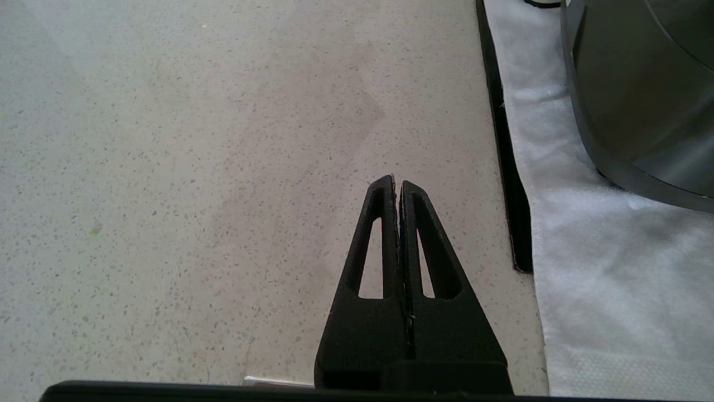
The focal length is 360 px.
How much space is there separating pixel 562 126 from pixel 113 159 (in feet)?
1.54

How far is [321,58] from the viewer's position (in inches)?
17.78

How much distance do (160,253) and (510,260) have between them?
0.31m

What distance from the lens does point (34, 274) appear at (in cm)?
32.0

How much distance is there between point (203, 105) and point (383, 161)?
21.9 centimetres

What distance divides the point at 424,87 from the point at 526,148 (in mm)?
136

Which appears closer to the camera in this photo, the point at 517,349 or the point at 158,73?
the point at 517,349

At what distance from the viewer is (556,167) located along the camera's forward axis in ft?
1.15

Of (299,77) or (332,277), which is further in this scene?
(299,77)

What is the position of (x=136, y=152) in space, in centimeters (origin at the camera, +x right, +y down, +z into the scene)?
(-23.5, -5.7, 38.1)

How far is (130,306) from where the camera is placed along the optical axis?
0.30 meters

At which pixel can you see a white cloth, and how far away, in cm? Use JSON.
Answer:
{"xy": [608, 268], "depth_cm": 30.7}

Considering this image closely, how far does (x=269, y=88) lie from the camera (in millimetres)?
426

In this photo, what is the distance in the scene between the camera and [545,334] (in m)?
0.29

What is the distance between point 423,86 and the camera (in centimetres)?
42.6

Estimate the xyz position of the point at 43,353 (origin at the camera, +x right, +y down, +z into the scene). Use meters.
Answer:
(-0.255, 0.118, 0.290)

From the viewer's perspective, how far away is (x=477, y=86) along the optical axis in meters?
0.43

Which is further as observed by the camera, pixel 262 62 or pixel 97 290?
pixel 262 62
